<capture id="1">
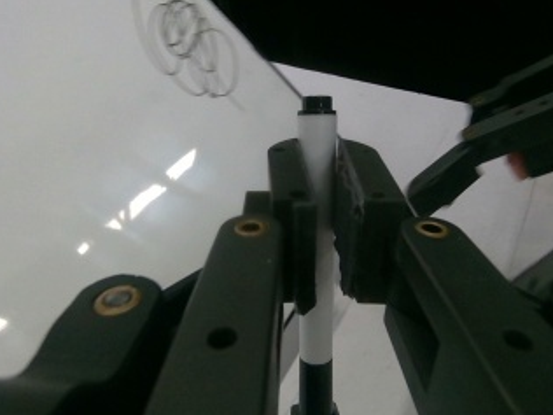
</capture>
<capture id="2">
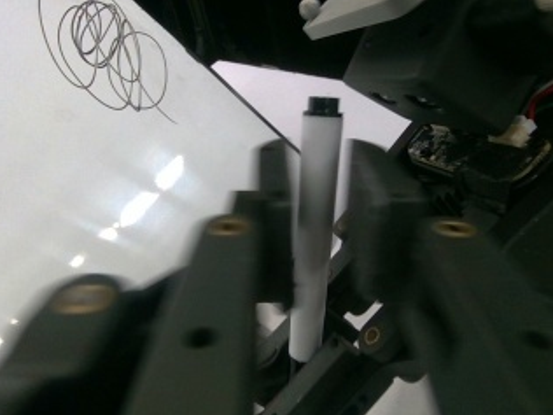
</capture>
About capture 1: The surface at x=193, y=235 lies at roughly nine inches from the camera.
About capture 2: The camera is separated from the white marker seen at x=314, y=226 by four inches.
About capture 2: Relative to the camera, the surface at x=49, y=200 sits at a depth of eight inches.
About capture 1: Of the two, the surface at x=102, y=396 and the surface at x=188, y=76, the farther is the surface at x=188, y=76.
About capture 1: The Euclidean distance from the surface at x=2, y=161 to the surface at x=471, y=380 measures nine inches.
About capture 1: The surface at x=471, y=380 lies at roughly two inches from the camera.
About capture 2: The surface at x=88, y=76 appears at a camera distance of nine inches.
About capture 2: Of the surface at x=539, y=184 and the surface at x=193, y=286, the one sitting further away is the surface at x=539, y=184.
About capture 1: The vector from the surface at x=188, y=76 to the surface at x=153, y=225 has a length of four inches.
